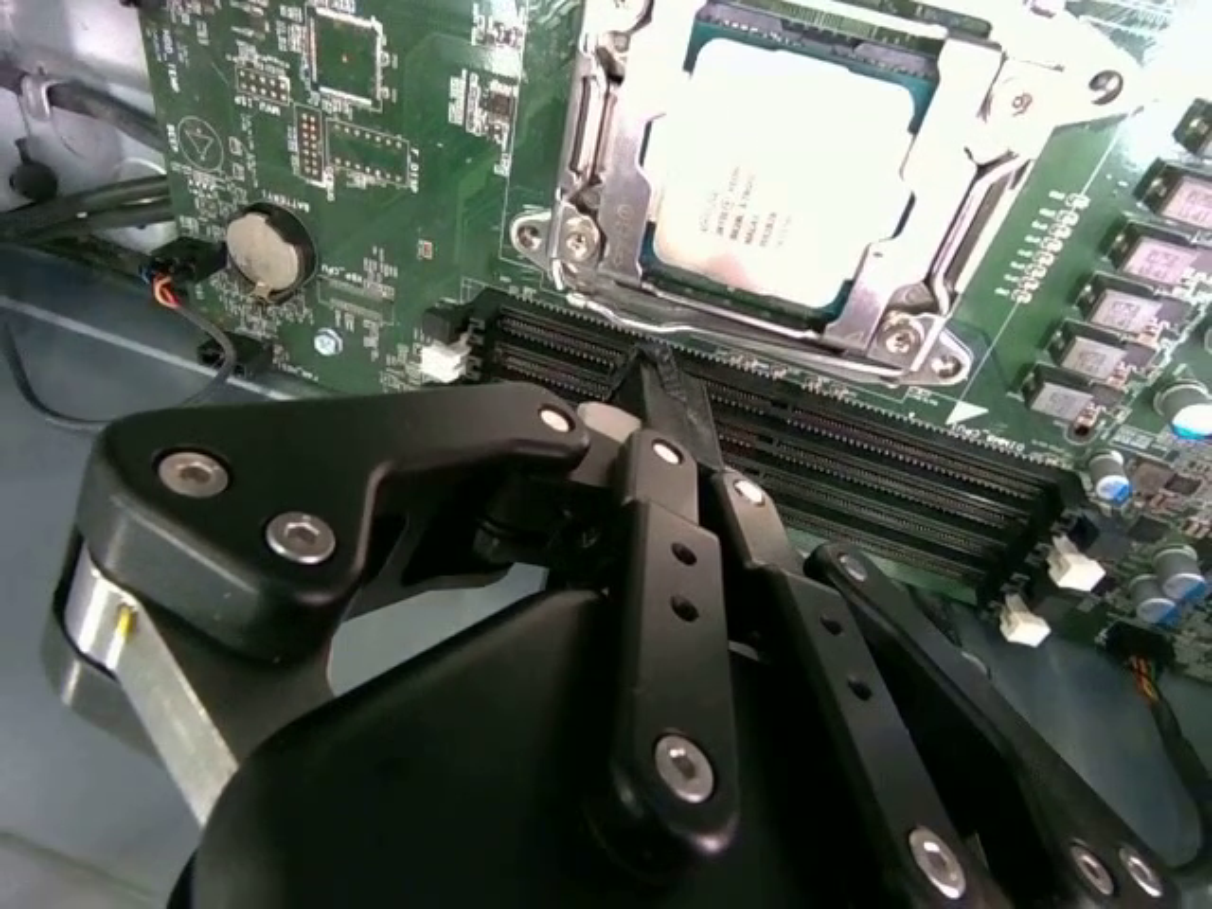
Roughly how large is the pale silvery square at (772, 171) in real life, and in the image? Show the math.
Real size: about 4.9 cm
Edges: (651, 137), (902, 209)
Size in the image = sqrt((902 - 651)^2 + (209 - 137)^2) = 261 px
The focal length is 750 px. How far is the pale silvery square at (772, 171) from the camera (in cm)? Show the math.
Depth = focal length * real size / size in the image = 750 * 4.9 / 261 = 14.1 cm
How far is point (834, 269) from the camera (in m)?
0.147
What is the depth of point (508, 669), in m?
0.076
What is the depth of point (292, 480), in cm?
7.9
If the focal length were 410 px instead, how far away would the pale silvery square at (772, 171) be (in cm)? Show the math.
Depth = focal length * real size / size in the image = 410 * 4.9 / 261 = 7.7 cm
